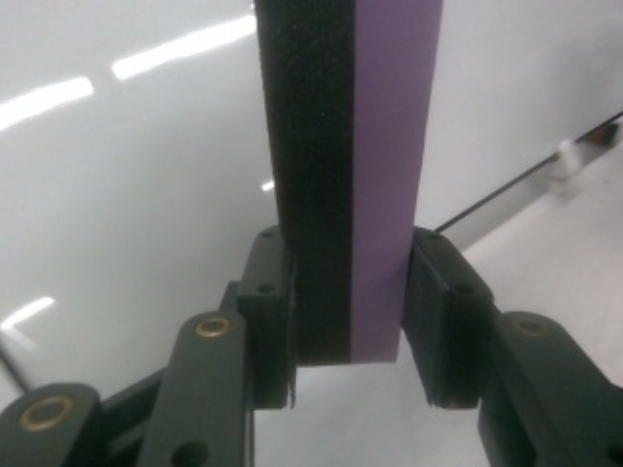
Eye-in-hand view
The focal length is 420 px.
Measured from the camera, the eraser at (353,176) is 2.9 inches away.
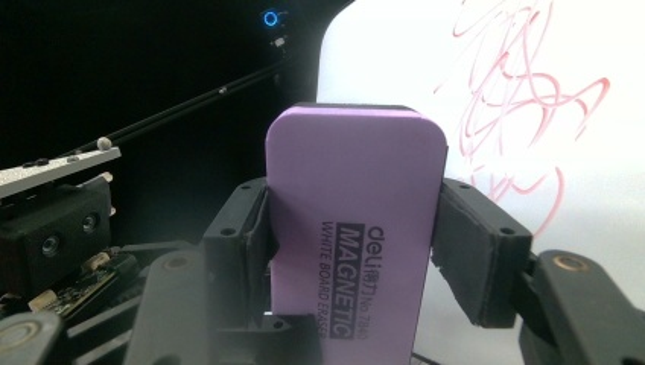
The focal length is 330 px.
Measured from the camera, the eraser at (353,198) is 3.4 inches away.
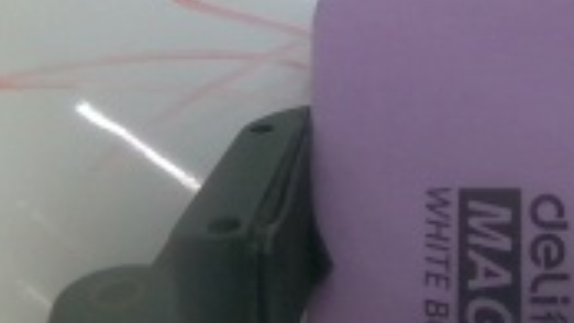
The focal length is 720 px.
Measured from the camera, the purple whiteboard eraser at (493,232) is 3.3 inches away.
